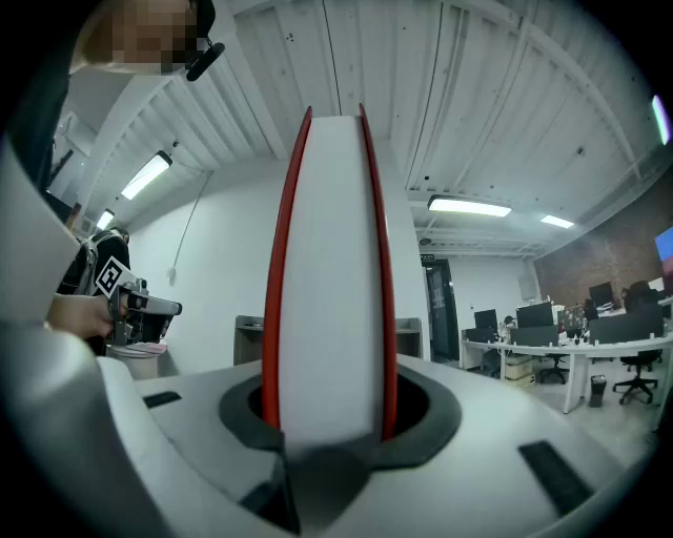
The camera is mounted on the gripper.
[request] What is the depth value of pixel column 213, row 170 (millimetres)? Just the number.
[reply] 1435
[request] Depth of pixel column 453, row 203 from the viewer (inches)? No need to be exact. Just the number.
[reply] 56
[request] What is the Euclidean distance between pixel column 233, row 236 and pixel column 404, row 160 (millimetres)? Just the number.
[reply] 1817
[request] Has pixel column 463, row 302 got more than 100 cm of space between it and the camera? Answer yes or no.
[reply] Yes.
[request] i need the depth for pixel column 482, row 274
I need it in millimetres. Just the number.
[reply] 3061
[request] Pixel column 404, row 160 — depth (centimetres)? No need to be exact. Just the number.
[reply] 144
